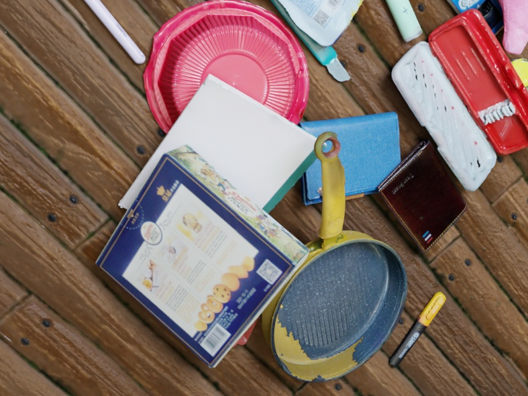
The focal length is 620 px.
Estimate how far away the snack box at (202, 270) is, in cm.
67.1
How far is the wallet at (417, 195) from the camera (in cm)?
80.3
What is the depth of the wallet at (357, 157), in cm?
77.0
